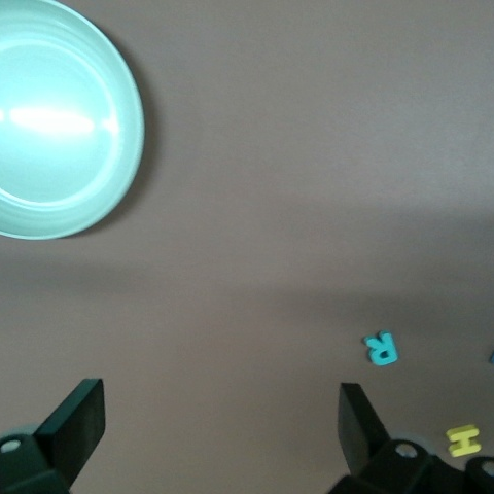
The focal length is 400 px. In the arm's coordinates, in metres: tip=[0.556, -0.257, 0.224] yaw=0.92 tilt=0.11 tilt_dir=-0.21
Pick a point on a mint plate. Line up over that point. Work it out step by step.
Mint plate: pixel (23, 113)
Spot straight below the gripper: (225, 271)
Gap right in the image ≈ -0.174 m
Gap up in the image ≈ 0.150 m
Image right, in the arm's axes = (cos(yaw), sin(yaw)) = (cos(0.92), sin(0.92)) = (0.606, 0.796)
Image up, in the arm's axes = (-sin(yaw), cos(yaw)) = (-0.796, 0.606)
Move = gap right × image right + gap up × image up = -0.174 × (0.606, 0.796) + 0.150 × (-0.796, 0.606) = (-0.225, -0.048) m
New position = tip + move = (0.556, -0.257) + (-0.225, -0.048) = (0.331, -0.305) m
Length of the move = √((-0.225)² + (-0.048)²) = 0.230 m
Lined up before the move (within 0.02 m)? 0.230 ≥ 0.02, so no
